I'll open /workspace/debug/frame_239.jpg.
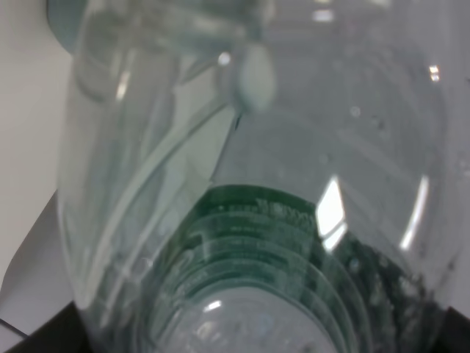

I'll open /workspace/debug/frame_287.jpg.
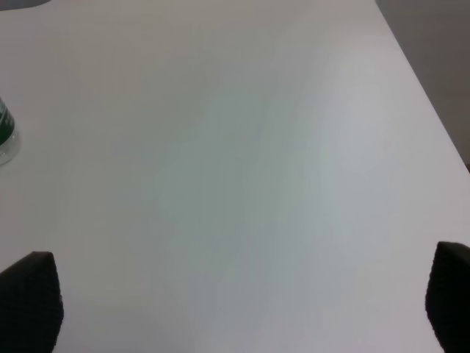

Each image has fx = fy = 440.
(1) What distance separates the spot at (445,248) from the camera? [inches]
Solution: Somewhere near 5 inches.
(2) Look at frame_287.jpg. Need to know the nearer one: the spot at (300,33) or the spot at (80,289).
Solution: The spot at (80,289) is closer to the camera.
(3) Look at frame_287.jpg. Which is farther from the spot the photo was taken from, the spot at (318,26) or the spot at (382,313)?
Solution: The spot at (318,26) is the more distant one.
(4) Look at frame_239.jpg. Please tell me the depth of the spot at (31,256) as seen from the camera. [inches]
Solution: I'd say 14 inches.
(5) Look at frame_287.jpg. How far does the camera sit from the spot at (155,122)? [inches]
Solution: Looks like 17 inches.
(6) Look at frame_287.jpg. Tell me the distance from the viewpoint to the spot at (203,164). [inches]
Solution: Roughly 16 inches.
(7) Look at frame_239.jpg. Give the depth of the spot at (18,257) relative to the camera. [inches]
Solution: I'd say 14 inches.
